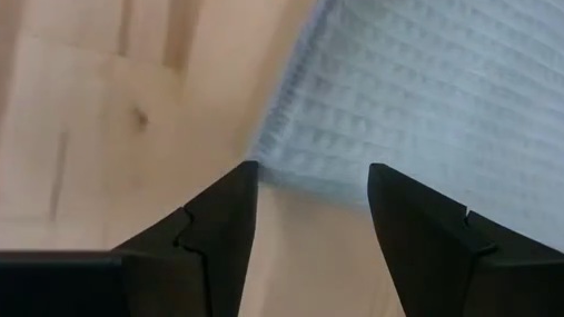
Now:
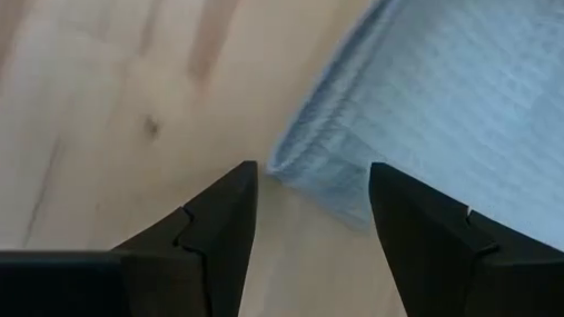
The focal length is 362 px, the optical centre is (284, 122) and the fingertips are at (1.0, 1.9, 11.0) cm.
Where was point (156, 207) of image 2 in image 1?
[158, 197]
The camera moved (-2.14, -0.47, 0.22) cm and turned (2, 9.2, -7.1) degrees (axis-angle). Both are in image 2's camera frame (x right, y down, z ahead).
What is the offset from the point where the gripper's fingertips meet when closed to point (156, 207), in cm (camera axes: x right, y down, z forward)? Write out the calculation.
Match in image 1: (158, 197)
Lens distortion: small
Corrected for the turn = (158, 197) rotated by (-2, -9.2, 7.1) degrees = (77, 195)
Shift in x = 77 - 156 = -79 px
Pixels from centre = 77 - 284 = -207 px
Depth = (focal length * move right - pixels from centre * move ahead) / shift = (362 * (-2.14) - (-207) * 0.22) / (-79) = (-774.68 - (-45.54)) / (-79) = -729.14 / (-79) = 9.2 cm
Right of the camera = (x - centre x) * depth / focal length = (156 - 284) * 9.2 / 362 = -3.3 cm
Down from the camera = (y - centre y) * depth / focal length = (207 - 122) * 9.2 / 362 = 2.2 cm
From the fingertips = (right, down, depth) - fingertips = (-3.3, 2.2, 9.2) - (1.0, 1.9, 11.0) = (-4.3, 0.3, -1.8) cm
Is that point where the fingertips would close? maybe
